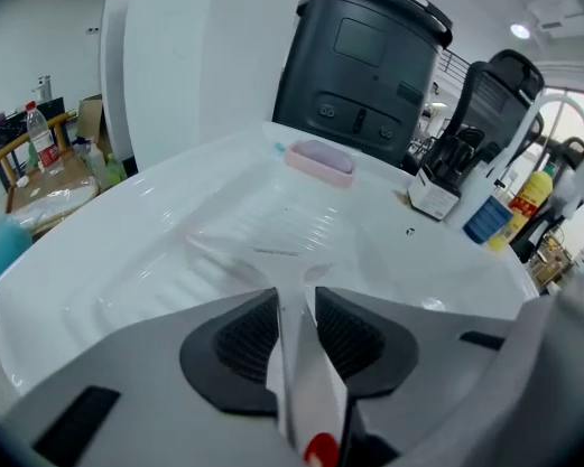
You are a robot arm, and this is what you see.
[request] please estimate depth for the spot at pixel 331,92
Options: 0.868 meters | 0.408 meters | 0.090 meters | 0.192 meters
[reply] 0.408 meters
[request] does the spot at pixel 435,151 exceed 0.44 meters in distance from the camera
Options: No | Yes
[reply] No
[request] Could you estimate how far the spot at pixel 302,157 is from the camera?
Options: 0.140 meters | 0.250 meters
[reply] 0.250 meters
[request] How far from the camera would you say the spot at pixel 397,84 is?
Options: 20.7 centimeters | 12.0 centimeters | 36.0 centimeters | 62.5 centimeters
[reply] 36.0 centimeters
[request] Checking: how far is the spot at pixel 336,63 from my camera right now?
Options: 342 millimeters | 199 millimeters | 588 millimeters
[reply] 342 millimeters
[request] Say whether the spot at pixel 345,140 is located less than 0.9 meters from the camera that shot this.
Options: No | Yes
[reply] Yes
